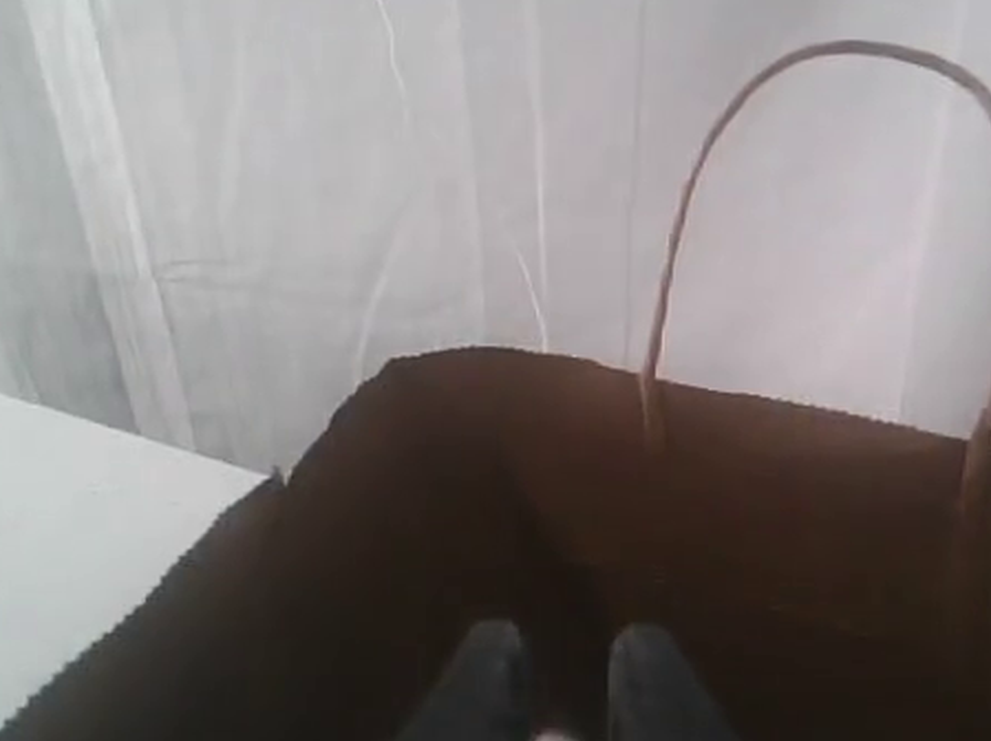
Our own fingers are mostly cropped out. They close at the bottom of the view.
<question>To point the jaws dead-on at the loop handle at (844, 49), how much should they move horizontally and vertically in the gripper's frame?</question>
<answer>13.3 centimeters to the right / 5.5 centimeters up</answer>
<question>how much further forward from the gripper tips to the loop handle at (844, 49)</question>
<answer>42.4 centimeters</answer>
